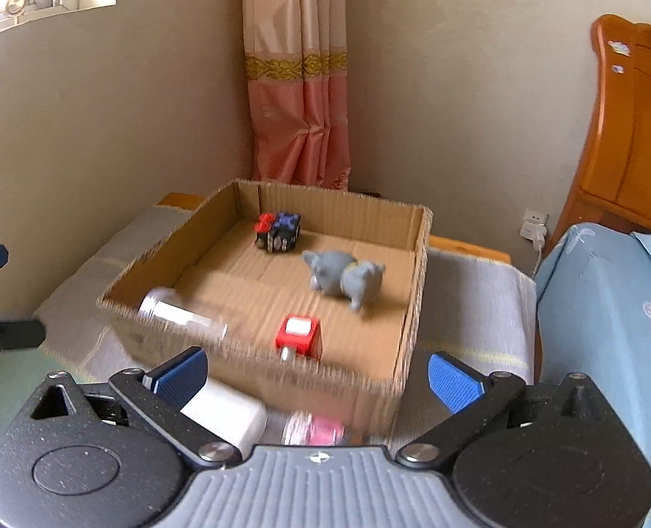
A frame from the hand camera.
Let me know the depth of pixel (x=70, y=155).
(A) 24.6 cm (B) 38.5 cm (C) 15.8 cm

B

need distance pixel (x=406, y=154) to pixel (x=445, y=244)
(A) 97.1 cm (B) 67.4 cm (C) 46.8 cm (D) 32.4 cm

B

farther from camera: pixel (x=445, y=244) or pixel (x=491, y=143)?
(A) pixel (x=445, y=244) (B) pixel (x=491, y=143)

B

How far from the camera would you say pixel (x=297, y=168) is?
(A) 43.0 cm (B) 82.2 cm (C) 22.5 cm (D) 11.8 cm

B

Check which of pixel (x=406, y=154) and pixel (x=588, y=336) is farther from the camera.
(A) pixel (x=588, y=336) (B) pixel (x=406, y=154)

B

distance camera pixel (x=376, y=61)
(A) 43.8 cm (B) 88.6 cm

B

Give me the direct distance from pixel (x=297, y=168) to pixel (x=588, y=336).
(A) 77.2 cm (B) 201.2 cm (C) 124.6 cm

A

